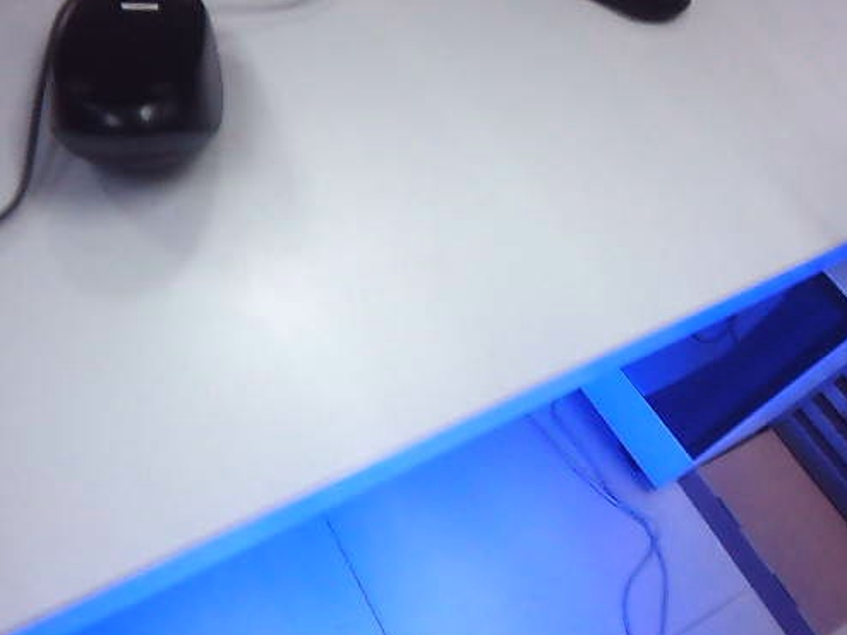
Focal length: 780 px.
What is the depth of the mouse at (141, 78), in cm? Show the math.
True span ≈ 6.1 cm
Endpoints: (50, 78), (222, 78)
Apparent span = 222 - 50 = 172 px
Depth = focal length × true span / apparent span = 780 × 6.1 / 172 = 27.7 cm
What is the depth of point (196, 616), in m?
0.914
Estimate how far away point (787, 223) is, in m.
0.359
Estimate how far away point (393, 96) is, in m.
0.345
